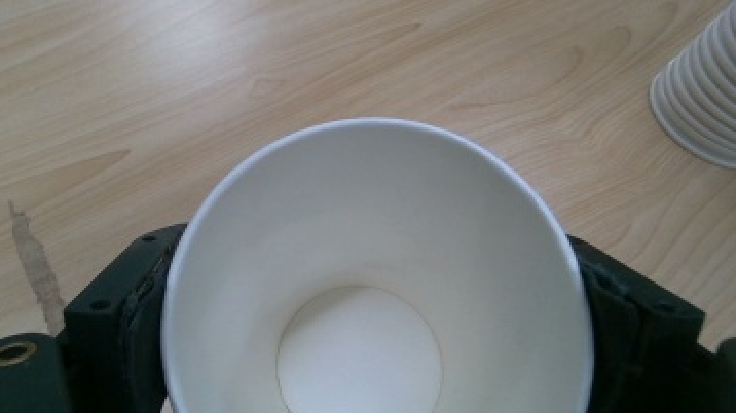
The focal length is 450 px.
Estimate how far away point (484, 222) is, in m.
0.092
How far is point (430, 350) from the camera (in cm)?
13.3
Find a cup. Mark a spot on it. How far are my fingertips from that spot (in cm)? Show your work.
Where the fingertips would meet: at (348, 254), depth ≈ 11.2 cm
Cup: at (379, 333), depth ≈ 13.8 cm
Forward = object depth - fingertip depth = 13.8 - 11.2 = 2.6 cm
Right of the fingertips ≈ 1.2 cm
Down from the fingertips ≈ 2.5 cm
Total distance = √(forward² + right² + down²) = √(2.6² + 1.2² + 2.5²) = 3.8 cm
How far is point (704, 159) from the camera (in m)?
0.228
